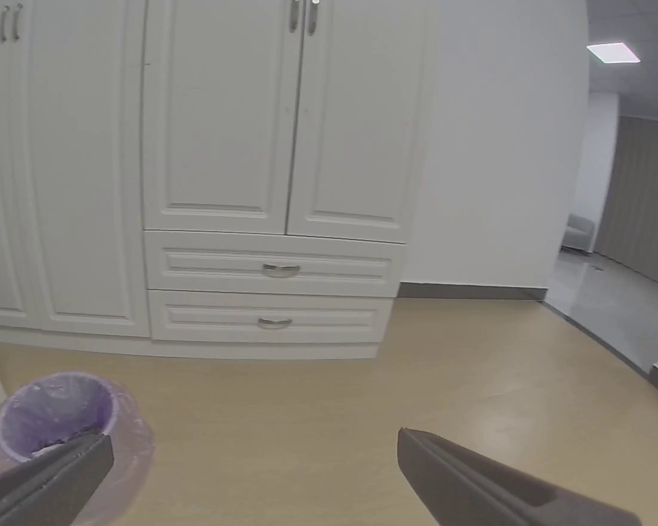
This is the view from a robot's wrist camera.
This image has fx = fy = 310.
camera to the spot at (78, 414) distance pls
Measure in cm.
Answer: 43.2 cm.
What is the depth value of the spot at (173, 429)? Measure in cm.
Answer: 64.7 cm.
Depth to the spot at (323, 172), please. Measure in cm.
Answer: 84.6 cm.
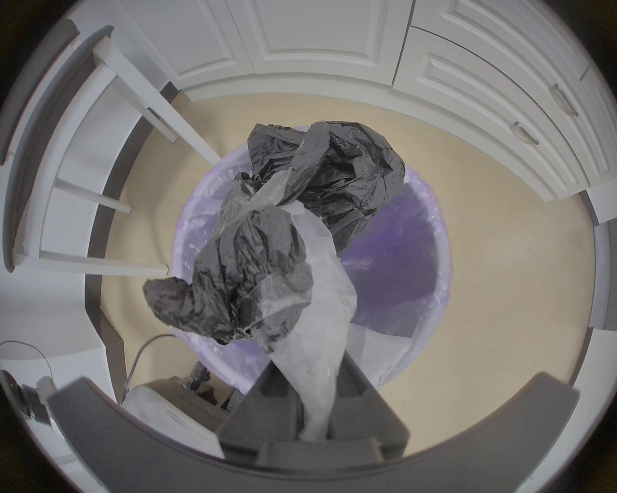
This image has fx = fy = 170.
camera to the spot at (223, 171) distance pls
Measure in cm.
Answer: 13.3 cm.
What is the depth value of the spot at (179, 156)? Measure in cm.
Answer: 44.4 cm.
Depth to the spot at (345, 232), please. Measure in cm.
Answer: 8.7 cm.
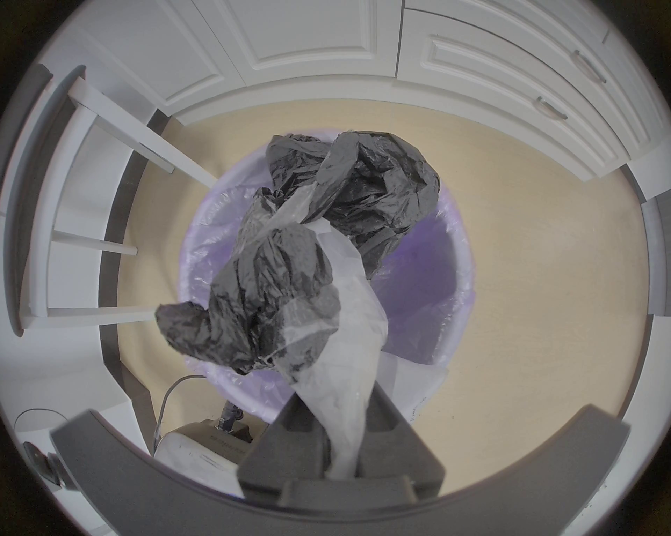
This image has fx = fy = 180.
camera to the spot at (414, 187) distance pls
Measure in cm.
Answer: 7.5 cm.
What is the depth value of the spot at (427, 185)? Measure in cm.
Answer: 7.4 cm.
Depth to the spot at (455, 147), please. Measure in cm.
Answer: 34.3 cm.
